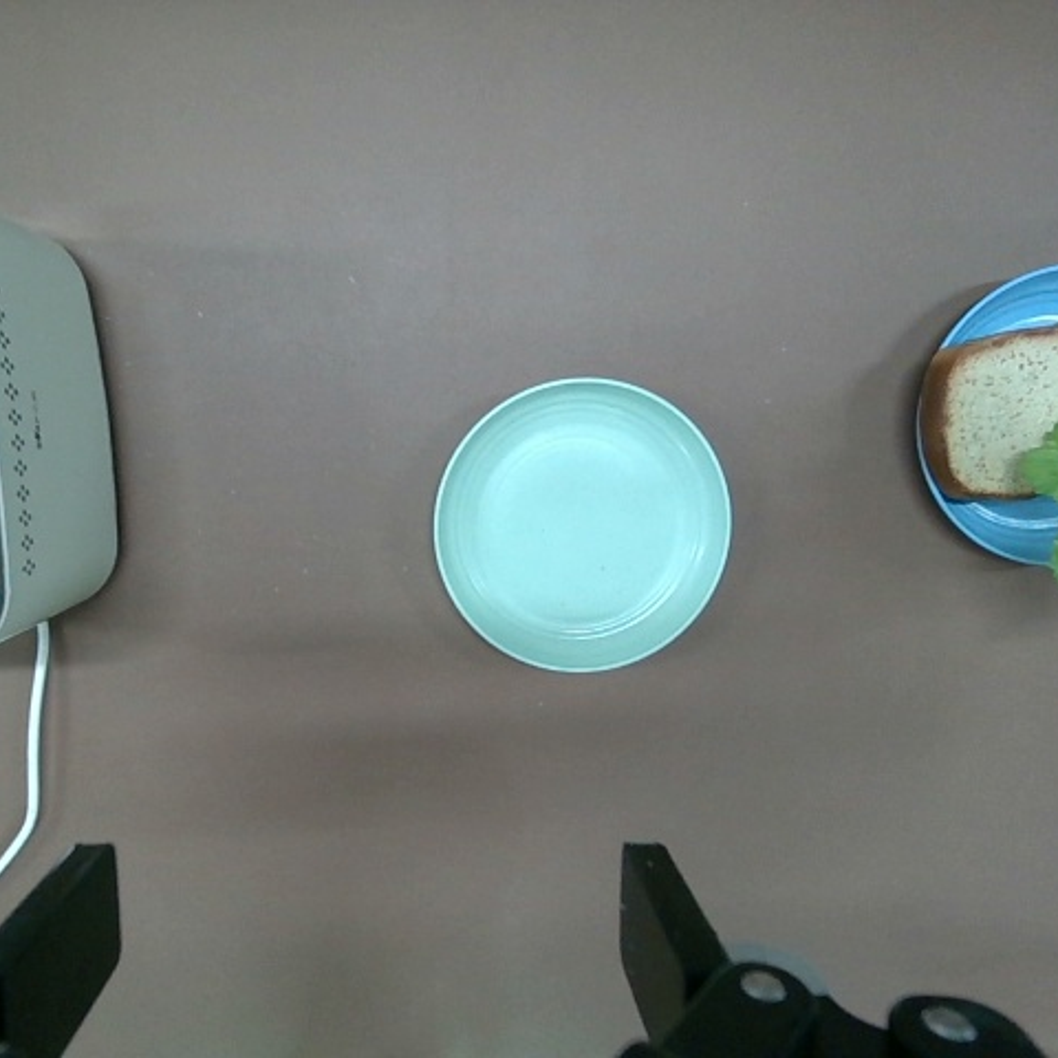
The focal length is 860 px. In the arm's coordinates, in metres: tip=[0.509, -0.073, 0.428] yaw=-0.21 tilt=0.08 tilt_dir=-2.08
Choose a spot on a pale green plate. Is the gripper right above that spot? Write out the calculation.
Pale green plate: pixel (583, 512)
Spot straight below the gripper: (426, 525)
Gap right in the image: about 0.108 m
Gap up in the image: about 0.008 m
Image right, in the arm's axes = (cos(yaw), sin(yaw)) = (cos(-0.21), sin(-0.21)) = (0.978, -0.208)
Image up, in the arm's axes = (-sin(yaw), cos(yaw)) = (0.208, 0.978)
Move = gap right * image right + gap up * image up = 0.108 * (0.978, -0.208) + 0.008 * (0.208, 0.978) = (0.107, -0.015) m
New position = tip + move = (0.509, -0.073) + (0.107, -0.015) = (0.616, -0.088) m
Length of the move = sqrt(0.107^2 + (-0.015)^2) = 0.108 m
Lined up (within 0.02 m)? 0.108 >= 0.02, so no
